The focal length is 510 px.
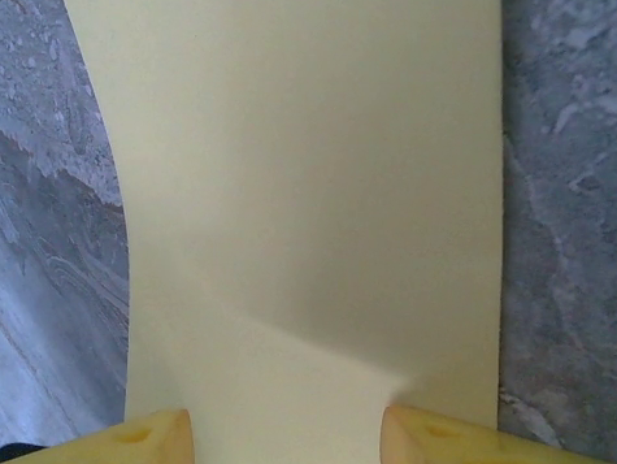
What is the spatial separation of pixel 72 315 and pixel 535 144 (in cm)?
17.7

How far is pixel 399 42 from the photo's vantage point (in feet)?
0.227

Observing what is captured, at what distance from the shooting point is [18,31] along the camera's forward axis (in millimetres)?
143

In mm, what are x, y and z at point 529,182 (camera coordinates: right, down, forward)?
(27, -6, 64)

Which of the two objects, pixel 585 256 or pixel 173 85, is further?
pixel 173 85

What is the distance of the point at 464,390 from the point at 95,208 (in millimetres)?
114

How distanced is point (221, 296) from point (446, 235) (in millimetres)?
58

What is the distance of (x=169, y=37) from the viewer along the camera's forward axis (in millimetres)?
99

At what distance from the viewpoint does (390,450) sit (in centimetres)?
9.1

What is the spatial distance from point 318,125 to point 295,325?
4.1 centimetres

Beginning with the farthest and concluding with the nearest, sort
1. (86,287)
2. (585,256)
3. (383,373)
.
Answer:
(86,287)
(383,373)
(585,256)

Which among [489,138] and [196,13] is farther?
[196,13]

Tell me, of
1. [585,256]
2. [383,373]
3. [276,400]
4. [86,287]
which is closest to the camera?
[585,256]

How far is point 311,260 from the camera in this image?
93 millimetres

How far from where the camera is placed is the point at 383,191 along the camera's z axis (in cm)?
7.8

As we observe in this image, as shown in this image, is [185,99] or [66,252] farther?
[66,252]

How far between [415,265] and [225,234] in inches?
1.73

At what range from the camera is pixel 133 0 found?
10.3 cm

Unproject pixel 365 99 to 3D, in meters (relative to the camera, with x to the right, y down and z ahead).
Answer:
(0.008, -0.020, 0.075)

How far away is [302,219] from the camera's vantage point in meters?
0.091

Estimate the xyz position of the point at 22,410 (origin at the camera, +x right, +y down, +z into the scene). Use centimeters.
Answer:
(-17.7, 11.0, 30.3)

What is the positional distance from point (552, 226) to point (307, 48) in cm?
4.4

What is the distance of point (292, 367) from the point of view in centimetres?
10.5
